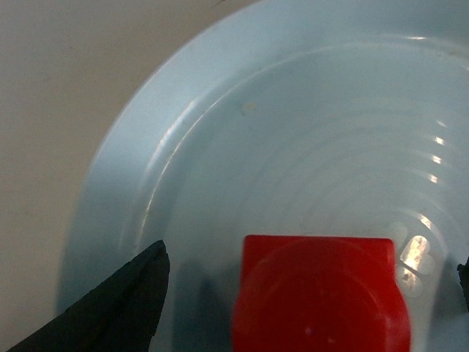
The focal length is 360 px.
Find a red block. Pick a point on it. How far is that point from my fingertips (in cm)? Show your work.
Where the fingertips would meet: pixel (315, 255), depth ≈ 10.1 cm
Red block: pixel (321, 308), depth ≈ 6.6 cm
Ahead = object depth - fingertip depth = 6.6 - 10.1 = -3.5 cm
Right of the fingertips ≈ -0.2 cm
Down from the fingertips ≈ 0.2 cm
Straight-line distance = √(ahead² + right² + down²) = √((-3.5)² + (-0.2)² + 0.2²) = 3.5 cm
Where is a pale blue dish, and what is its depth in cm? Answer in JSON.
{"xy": [154, 159], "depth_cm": 11.5}
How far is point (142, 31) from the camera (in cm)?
14.4
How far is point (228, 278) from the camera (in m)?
0.108
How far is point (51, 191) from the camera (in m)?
0.120
